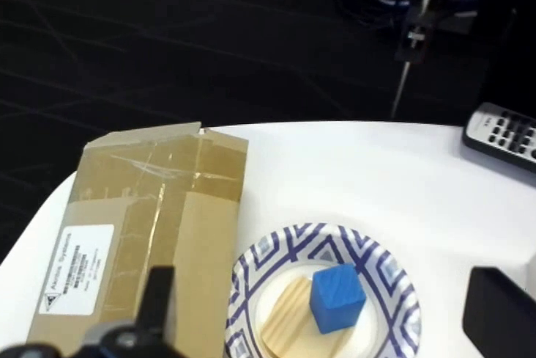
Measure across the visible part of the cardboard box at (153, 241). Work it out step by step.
True size ~ 14.8 cm
Edges: (60, 230), (233, 252)
Size in pixels = sqrt((233 - 60)**2 + (252 - 230)**2) = 174 px
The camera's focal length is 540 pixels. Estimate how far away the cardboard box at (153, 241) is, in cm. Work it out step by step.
Distance from the camera = focal length * true size / size in pixels = 540 * 14.8 / 174 = 45.9 cm
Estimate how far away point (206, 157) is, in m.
0.440
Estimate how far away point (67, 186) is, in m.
0.527
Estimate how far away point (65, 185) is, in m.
0.528
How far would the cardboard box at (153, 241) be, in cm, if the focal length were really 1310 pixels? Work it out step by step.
Distance from the camera = focal length * true size / size in pixels = 1310 * 14.8 / 174 = 111.4 cm
